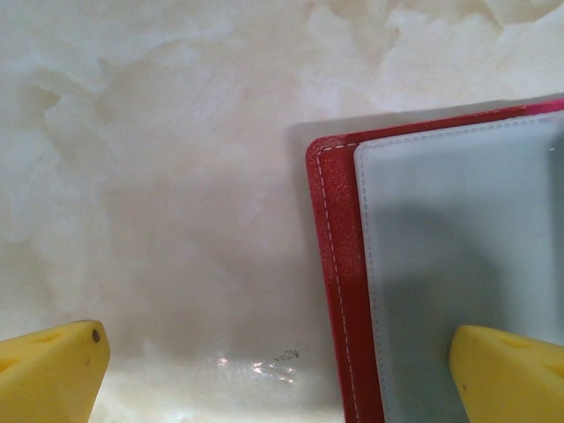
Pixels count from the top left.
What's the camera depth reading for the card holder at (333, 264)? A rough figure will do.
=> ~10 cm
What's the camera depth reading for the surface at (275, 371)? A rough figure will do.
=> ~11 cm
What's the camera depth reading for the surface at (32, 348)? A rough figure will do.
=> ~7 cm
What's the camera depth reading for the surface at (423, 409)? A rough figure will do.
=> ~10 cm
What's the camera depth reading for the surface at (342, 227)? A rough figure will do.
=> ~10 cm
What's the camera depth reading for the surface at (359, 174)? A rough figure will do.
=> ~9 cm
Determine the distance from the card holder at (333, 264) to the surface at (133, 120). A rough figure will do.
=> ~7 cm
